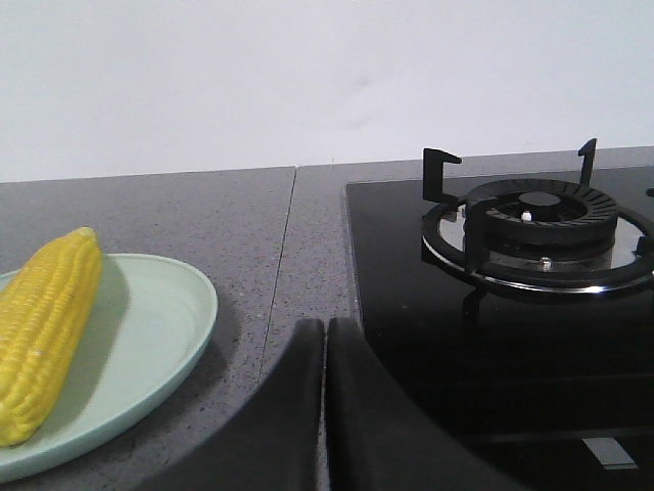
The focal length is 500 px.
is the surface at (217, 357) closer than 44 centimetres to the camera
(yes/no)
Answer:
yes
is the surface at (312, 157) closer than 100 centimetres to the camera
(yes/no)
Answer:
yes
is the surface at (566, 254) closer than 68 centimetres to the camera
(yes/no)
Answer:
yes
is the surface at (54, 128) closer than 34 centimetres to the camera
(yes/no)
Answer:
no
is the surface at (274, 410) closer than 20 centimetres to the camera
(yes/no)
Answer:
yes
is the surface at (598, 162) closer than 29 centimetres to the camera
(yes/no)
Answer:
no
